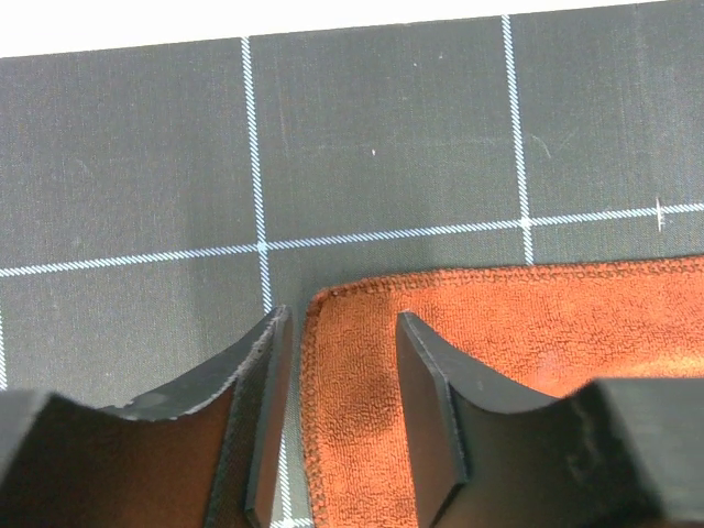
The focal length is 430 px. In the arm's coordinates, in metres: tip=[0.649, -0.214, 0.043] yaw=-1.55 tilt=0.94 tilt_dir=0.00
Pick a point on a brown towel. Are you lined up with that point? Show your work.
Brown towel: pixel (556, 327)
Where the gripper would land if lowered vertically: (342, 316)
Gap right in the image ≈ 0.082 m
Gap up in the image ≈ -0.004 m
Image right, in the arm's axes = (cos(yaw), sin(yaw)) = (cos(-1.55), sin(-1.55)) = (0.021, -1.000)
Image up, in the arm's axes = (-sin(yaw), cos(yaw)) = (1.000, 0.021)
Move = gap right × image right + gap up × image up = 0.082 × (0.021, -1.000) + (-0.004) × (1.000, 0.021) = (-0.002, -0.082) m
Target = tip + move = (0.649, -0.214) + (-0.002, -0.082) = (0.647, -0.296) m
Length of the move = √((-0.002)² + (-0.082)²) = 0.082 m
Lined up (within 0.02 m)? 0.082 ≥ 0.02, so no
